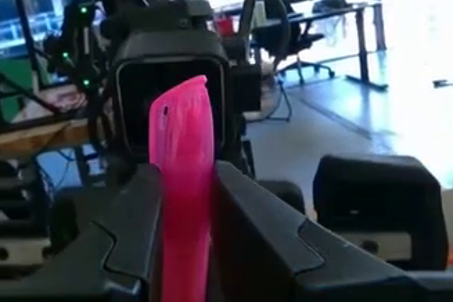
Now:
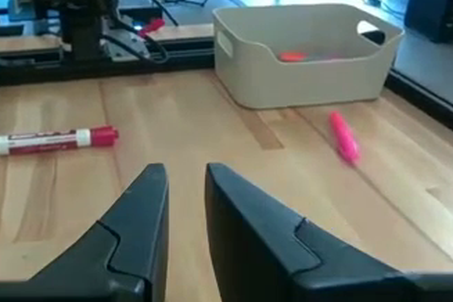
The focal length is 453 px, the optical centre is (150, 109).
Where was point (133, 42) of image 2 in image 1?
hidden
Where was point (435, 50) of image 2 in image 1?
out of view
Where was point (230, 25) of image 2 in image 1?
hidden
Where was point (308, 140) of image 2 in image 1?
out of view
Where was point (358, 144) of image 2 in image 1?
out of view
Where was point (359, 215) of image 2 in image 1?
out of view
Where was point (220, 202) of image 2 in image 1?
on the gripper
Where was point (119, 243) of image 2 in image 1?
on the gripper
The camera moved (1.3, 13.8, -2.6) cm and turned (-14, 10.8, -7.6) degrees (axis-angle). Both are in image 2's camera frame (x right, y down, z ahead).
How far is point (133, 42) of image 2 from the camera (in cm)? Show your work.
In image 1: hidden, so can't triangulate
Depth ≈ 61.2 cm
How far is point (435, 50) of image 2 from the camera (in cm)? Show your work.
In image 1: out of view, so can't triangulate
Depth ≈ 293.6 cm
